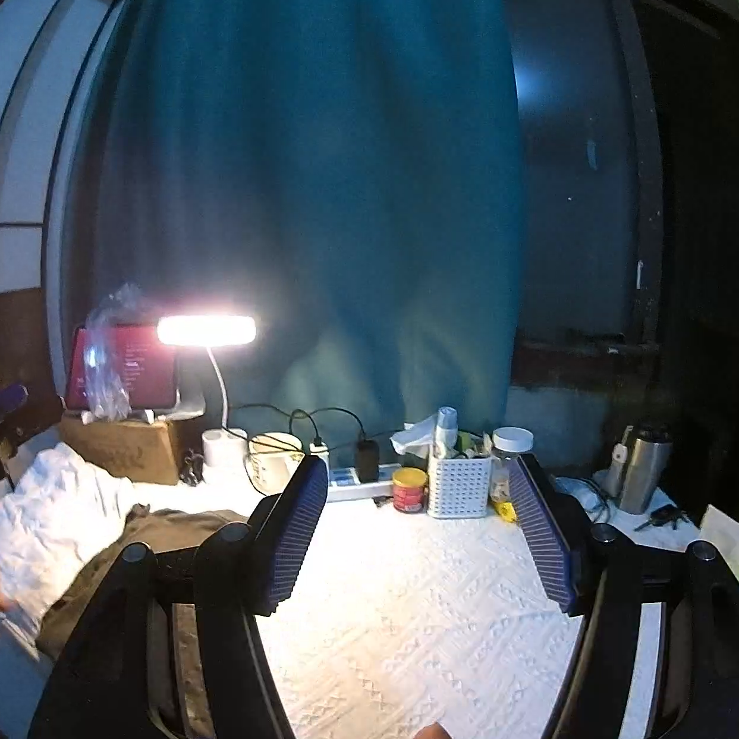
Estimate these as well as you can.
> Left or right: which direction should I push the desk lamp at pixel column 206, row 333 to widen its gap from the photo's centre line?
Left
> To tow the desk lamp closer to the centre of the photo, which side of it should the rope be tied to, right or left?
Right
